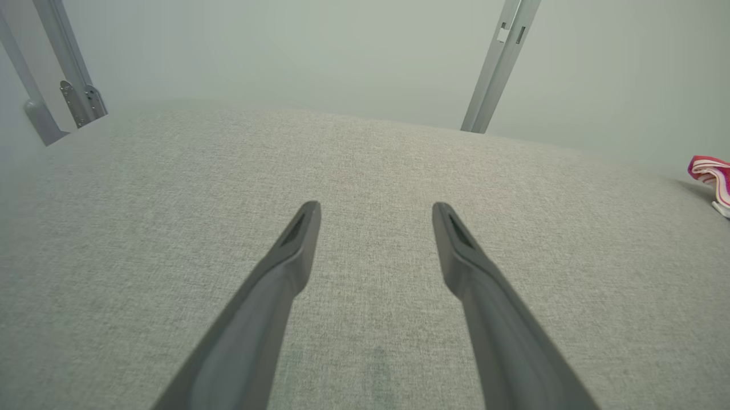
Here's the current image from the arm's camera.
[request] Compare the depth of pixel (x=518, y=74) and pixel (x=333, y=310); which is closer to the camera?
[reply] Pixel (x=333, y=310)
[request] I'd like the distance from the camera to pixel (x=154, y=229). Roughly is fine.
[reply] 199 millimeters
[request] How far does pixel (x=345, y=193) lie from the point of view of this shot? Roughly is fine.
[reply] 253 millimeters
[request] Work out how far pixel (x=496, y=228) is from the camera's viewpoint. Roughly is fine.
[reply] 243 millimeters
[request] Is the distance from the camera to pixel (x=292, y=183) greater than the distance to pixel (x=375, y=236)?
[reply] Yep
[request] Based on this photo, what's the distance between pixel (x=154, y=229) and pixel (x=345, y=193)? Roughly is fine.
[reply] 150 millimeters
